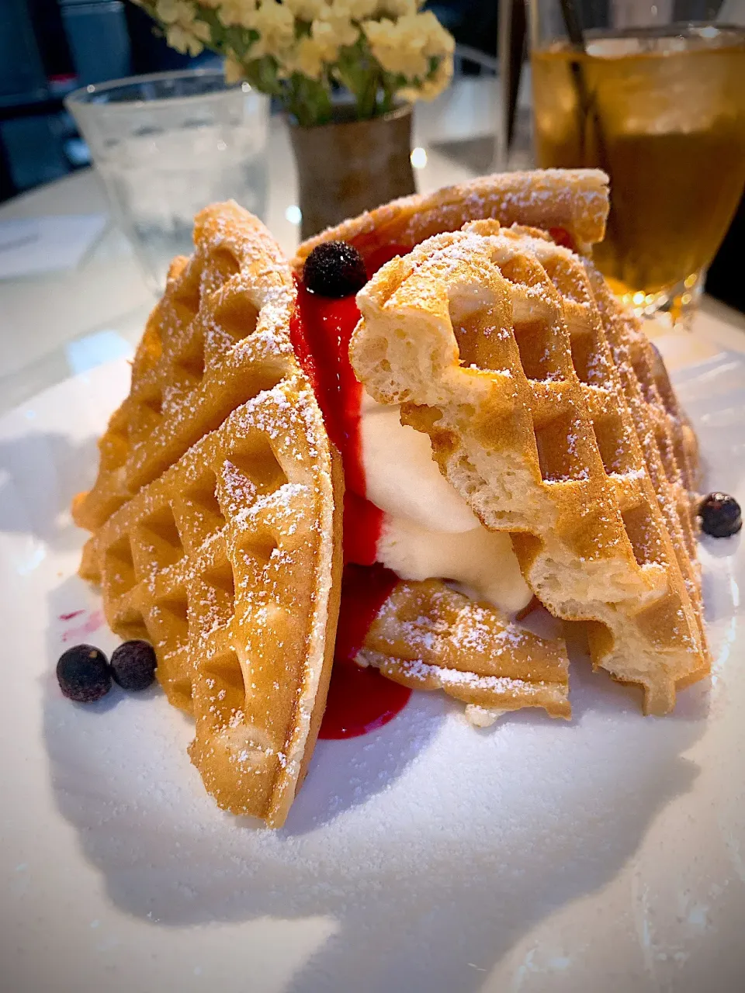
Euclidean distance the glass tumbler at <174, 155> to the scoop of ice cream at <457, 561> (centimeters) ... 23
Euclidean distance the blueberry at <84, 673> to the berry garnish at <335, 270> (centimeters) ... 10
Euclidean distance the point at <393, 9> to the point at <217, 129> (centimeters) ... 13
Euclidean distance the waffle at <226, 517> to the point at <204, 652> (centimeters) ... 3
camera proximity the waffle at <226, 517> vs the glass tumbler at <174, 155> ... waffle
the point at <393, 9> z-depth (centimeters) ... 28
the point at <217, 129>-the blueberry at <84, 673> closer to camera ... blueberry at <84, 673>
